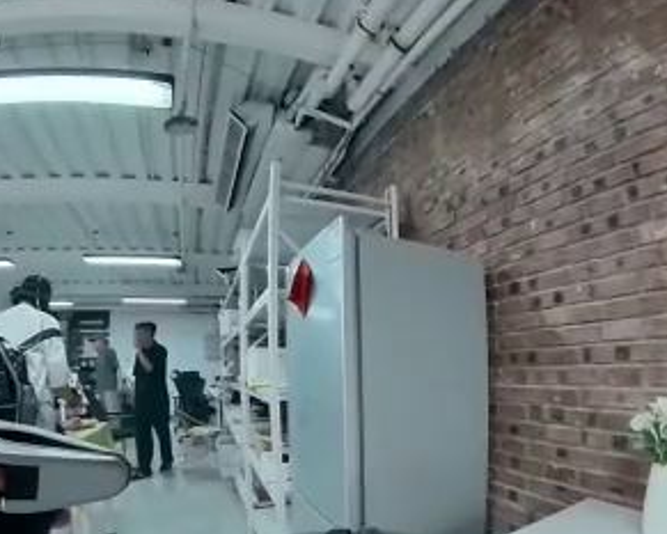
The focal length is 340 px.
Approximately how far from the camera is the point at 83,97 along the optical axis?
63.59 inches

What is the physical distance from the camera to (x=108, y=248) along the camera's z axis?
15.020 ft

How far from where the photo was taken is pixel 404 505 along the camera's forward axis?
800 millimetres

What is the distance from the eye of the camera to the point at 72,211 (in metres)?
3.64

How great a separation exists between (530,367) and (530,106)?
89.5 centimetres

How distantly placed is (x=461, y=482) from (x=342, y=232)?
2.766 ft

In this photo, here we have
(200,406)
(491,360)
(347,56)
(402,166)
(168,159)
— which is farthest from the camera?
(200,406)

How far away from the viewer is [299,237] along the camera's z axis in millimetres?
1938

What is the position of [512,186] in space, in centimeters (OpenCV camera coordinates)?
(61.0, -30.4, 116.1)

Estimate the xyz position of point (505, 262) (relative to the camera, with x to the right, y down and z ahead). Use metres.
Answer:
(0.589, -0.037, 1.144)

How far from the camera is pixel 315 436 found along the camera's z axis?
955 mm

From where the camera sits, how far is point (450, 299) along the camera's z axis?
104.3cm

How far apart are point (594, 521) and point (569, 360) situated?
0.45 meters

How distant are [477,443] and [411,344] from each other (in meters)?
0.42

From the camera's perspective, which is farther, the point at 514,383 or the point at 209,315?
the point at 209,315

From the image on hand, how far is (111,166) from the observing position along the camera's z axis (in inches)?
117.51

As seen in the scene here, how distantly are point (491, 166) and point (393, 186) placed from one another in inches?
22.49

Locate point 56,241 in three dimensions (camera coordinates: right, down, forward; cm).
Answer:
(-372.2, -54.4, 420.4)

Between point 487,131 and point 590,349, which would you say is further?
point 487,131

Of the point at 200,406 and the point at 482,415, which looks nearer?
the point at 482,415

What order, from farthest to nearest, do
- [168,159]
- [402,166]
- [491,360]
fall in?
[168,159] > [402,166] > [491,360]

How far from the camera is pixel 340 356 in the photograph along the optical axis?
857 mm

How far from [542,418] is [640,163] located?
77.9 centimetres
